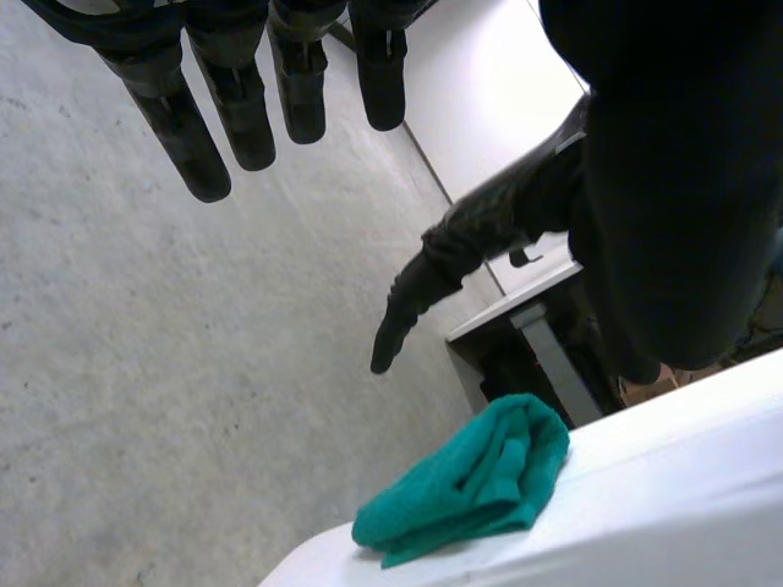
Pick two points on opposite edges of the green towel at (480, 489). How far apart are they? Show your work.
True size: about 23.5 cm
Endpoints: (384, 567), (563, 423)
Size in the image = sqrt((563 - 384)^2 + (567 - 423)^2) = 230 px
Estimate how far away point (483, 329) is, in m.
1.719
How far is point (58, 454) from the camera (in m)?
0.545
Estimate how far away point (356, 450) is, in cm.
98.2
